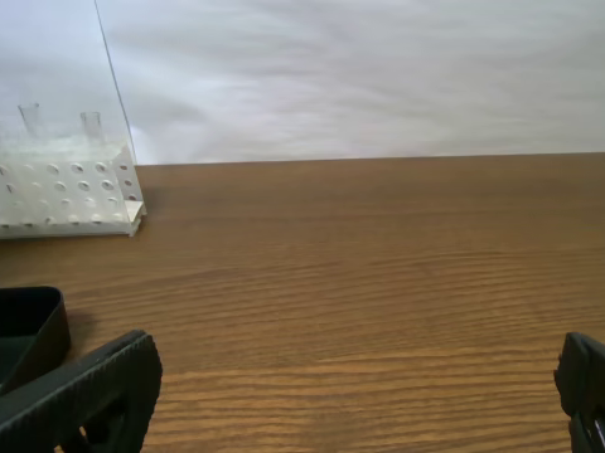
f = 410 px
Is the gap between the fingertips and the black tray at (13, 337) smaller than 18 cm?
Nope.
